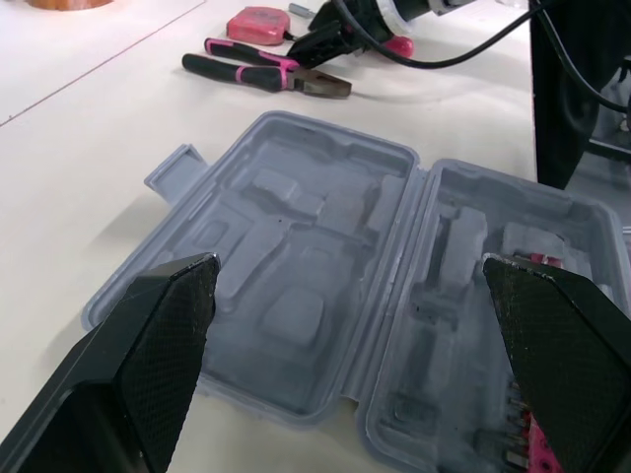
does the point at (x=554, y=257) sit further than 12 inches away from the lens no
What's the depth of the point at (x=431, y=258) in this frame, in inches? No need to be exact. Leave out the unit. 8
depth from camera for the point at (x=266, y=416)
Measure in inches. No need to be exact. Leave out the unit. 6
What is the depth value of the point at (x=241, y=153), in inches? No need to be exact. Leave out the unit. 10
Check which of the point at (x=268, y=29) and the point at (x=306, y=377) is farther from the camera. point at (x=268, y=29)
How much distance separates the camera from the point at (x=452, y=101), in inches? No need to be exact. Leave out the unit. 14
